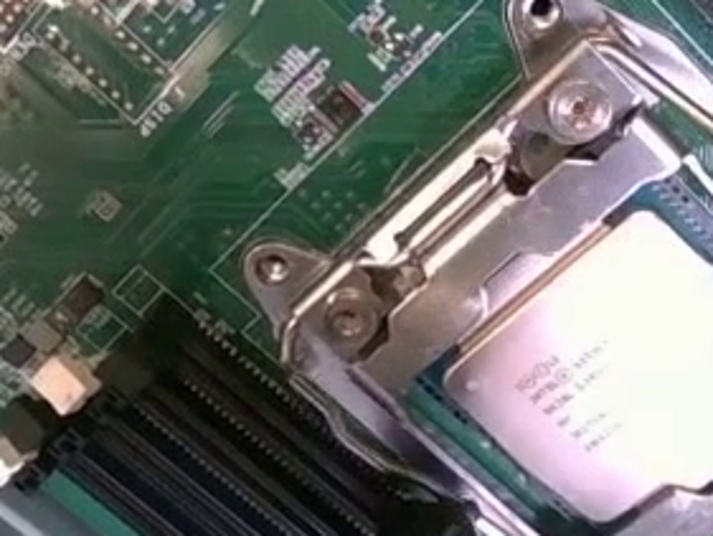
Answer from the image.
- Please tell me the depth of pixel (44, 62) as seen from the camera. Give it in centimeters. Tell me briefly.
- From the viewpoint of this photo, pixel (44, 62) is 14.8 cm away.
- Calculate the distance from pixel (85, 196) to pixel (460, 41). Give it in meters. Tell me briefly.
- As the crow flies, pixel (85, 196) to pixel (460, 41) is 0.063 m.
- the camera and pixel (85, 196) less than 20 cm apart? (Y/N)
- Y
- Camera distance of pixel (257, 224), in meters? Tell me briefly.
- The camera sees pixel (257, 224) at a depth of 0.156 m.
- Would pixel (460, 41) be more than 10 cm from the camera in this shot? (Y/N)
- Y
